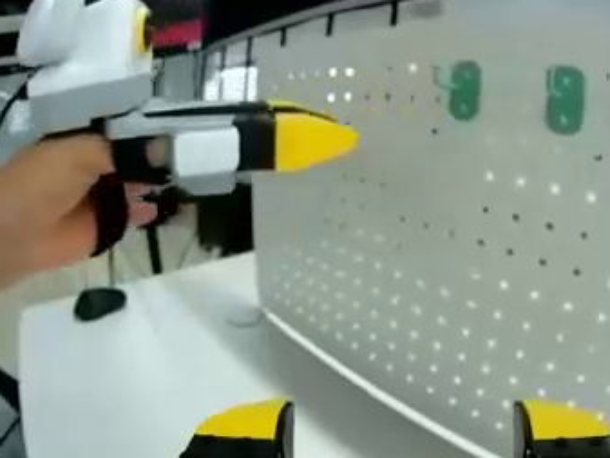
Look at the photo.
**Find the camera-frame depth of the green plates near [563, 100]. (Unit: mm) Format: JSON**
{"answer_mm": 190}

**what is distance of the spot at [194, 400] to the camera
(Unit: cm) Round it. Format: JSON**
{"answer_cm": 39}

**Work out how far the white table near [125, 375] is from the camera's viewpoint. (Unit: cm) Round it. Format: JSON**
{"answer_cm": 42}

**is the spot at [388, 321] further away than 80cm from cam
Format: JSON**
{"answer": false}

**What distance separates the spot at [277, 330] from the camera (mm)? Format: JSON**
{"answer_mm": 534}

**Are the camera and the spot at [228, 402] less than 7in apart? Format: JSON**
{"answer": false}

